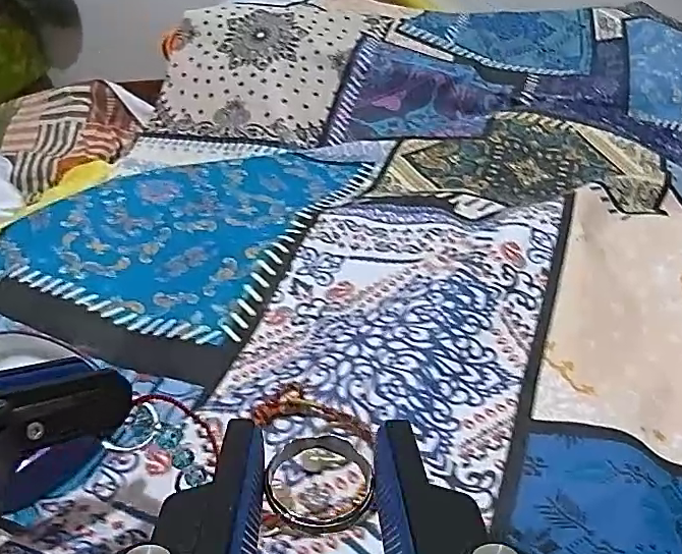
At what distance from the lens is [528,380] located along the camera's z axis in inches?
10.19

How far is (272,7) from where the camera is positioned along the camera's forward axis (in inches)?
28.29

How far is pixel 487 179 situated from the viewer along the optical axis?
0.49 m

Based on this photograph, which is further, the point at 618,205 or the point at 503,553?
the point at 618,205

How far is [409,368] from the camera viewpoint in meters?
0.26

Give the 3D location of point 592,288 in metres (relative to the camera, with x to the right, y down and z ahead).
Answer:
(0.130, 0.006, 0.307)

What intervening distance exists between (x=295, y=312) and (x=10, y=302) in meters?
0.19

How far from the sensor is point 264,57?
0.68 m

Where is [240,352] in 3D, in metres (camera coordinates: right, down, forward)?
(-0.054, 0.041, 0.335)

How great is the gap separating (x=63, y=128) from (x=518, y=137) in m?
0.86

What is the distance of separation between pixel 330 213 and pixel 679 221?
0.24 m

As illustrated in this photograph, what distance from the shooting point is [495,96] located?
2.273 ft

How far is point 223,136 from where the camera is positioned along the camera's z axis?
0.66 m

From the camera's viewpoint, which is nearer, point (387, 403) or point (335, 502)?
point (335, 502)

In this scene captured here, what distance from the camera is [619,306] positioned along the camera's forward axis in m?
0.30

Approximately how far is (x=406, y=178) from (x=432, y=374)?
276mm

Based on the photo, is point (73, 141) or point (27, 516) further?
point (73, 141)

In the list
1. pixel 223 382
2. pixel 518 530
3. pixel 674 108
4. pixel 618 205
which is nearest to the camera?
pixel 518 530

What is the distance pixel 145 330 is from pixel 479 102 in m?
0.49

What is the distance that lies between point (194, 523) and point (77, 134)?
1095mm

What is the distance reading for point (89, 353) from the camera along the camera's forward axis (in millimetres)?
342

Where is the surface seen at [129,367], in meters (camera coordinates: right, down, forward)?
(-0.116, 0.050, 0.333)

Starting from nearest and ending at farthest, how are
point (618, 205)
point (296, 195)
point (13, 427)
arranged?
point (13, 427), point (618, 205), point (296, 195)
